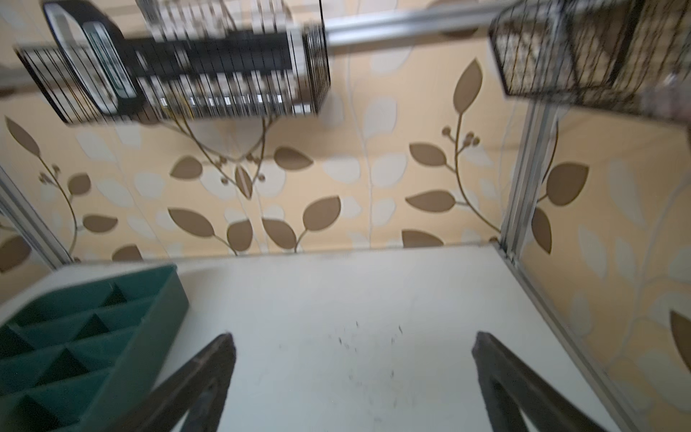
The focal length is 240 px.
In the actual world, the point at (610, 38) is how far from the point at (373, 307), in mm?
Answer:
Somewhere around 491 mm.
Which has more distance from the camera: the point at (373, 307) or the point at (434, 350)?
Answer:
The point at (373, 307), it's more distant.
What's the length of the vector from the point at (178, 104) to the point at (434, 350), in mm?
Answer:
I get 485 mm.
Which lies at the greater depth: the point at (178, 104) or the point at (215, 343)?
Answer:
Probably the point at (178, 104).
What's the camera's distance to the point at (610, 38), in mm?
Answer:
The point at (610, 38) sits about 315 mm away.
Camera-to-point at (151, 73) range, in mm?
Answer:
The depth is 313 mm.
Less than 910 mm between the lens and the point at (175, 337)?
Answer:
yes
The point at (151, 73) from the point at (215, 343), distance, in mm?
Answer:
Around 370 mm, point to point.
